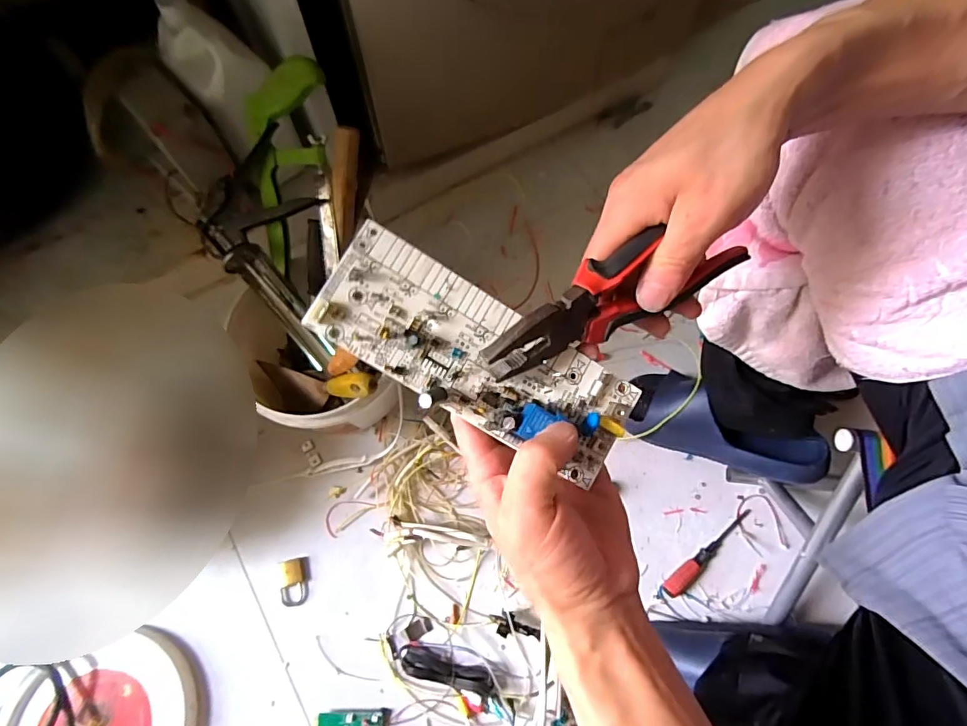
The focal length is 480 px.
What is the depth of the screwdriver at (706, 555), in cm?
66.2
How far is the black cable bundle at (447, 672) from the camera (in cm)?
60.9
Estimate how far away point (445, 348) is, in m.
0.266
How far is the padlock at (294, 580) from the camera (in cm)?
65.3
